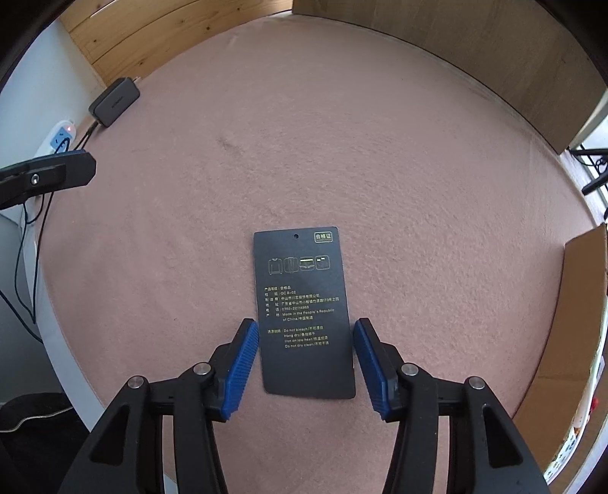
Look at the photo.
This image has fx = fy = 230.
checking depth order, pixel (x=410, y=78) or pixel (x=317, y=384) nearer the camera? Reply in plain English.
Pretty sure it's pixel (x=317, y=384).
How far is pixel (x=284, y=386) from where the picture was taken? Reply in plain English.
Roughly 4.5 in.
Depth to pixel (x=210, y=258), please. Reply in plain English.
I'd say 5.3 in.
Could you estimate how far pixel (x=230, y=162) is from the camera? Reply in plain English.
That's 6.0 in.
If you stretched a string from pixel (x=368, y=171) straight to pixel (x=230, y=162), how long would it be? Reply in plain English.
Best guess: 3.9 in.
Tell me how far it is between pixel (x=284, y=386) and pixel (x=465, y=271). Reply in plain English.
I'd say 5.2 in.
What's the as-the-crow-flies distance from pixel (x=317, y=384) to pixel (x=410, y=78)? Reply in plain English.
Somewhere around 11.8 in.
What's the range from the camera to pixel (x=465, y=271)? Reply in plain English.
Close to 5.1 in.
